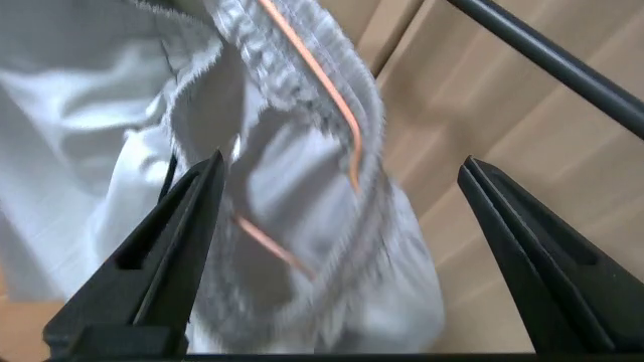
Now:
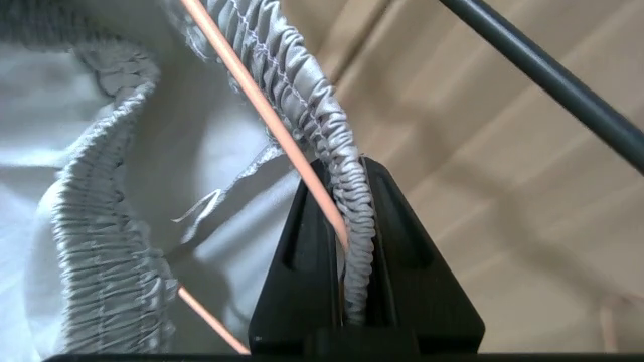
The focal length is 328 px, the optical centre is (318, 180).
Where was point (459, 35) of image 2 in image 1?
[484, 41]
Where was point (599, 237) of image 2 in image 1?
[639, 235]
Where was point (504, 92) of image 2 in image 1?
[531, 93]
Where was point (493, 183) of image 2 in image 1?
[524, 183]
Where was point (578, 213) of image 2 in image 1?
[614, 211]
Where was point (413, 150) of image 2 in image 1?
[442, 153]
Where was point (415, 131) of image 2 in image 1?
[443, 134]
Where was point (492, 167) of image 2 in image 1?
[523, 167]
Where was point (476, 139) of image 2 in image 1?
[505, 140]
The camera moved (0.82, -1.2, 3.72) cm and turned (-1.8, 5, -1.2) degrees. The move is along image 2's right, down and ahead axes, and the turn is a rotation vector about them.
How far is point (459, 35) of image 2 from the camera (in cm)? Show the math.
Same point in image 1: (484, 41)
Lens distortion: small
Corrected for the turn = (484, 41) rotated by (1.8, -5, 1.2) degrees = (454, 38)
Shift in x = 454 - 459 = -5 px, too small to triangulate
Depth ~ 50.9 cm
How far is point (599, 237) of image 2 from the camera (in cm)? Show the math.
Same point in image 1: (639, 235)
Lens distortion: small
Corrected for the turn = (639, 235) rotated by (1.8, -5, 1.2) degrees = (585, 227)
Shift in x = 585 - 599 = -14 px
Pixels from centre = 585 - 318 = 267 px
Depth = (focal length * move right - pixels from centre * move ahead) / shift = (328 * 0.82 - 267 * 3.72) / (-14) = (268.96 - 993.24) / (-14) = -724.28 / (-14) = 51.7 cm
